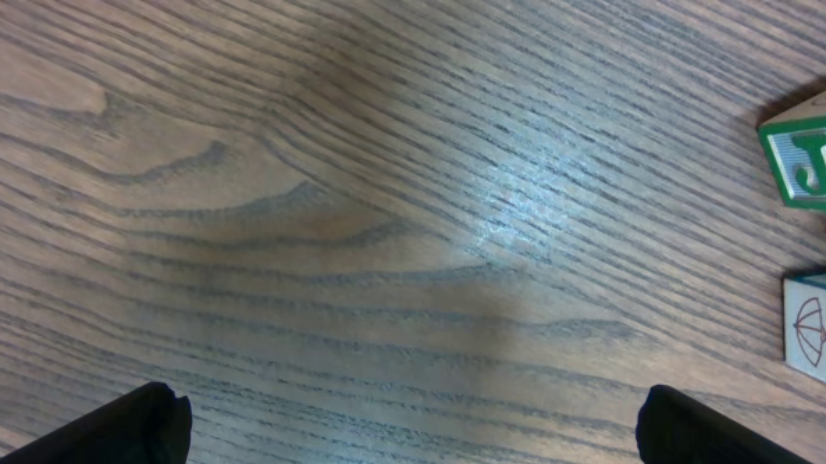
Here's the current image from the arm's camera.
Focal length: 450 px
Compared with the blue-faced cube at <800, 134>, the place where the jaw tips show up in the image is lower.
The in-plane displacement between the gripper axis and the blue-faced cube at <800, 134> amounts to 11 cm right and 5 cm up.
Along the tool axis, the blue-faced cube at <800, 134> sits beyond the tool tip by 6 cm.
